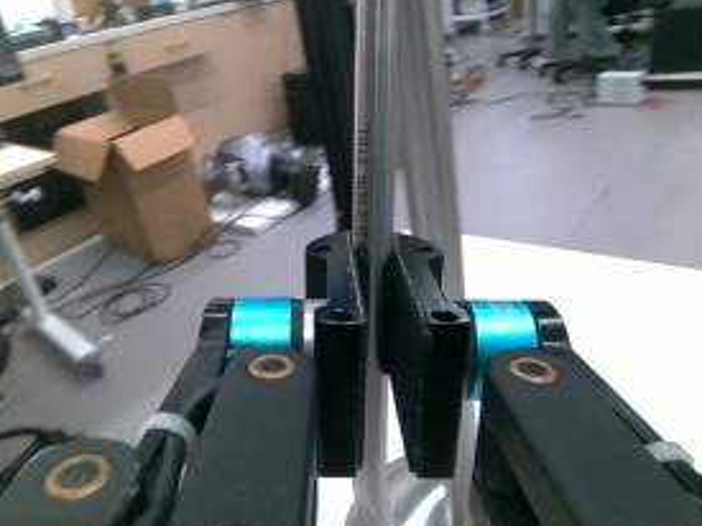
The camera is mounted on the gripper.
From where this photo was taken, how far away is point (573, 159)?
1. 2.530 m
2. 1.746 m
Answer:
1
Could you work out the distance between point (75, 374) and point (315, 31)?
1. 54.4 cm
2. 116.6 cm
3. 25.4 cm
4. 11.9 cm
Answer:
2
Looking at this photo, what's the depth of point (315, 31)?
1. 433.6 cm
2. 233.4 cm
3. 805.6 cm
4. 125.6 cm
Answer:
4
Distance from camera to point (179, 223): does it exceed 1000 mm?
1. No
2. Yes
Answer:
2
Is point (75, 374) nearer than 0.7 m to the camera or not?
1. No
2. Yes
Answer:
1
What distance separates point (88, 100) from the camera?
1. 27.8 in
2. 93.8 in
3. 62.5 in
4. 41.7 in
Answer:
2
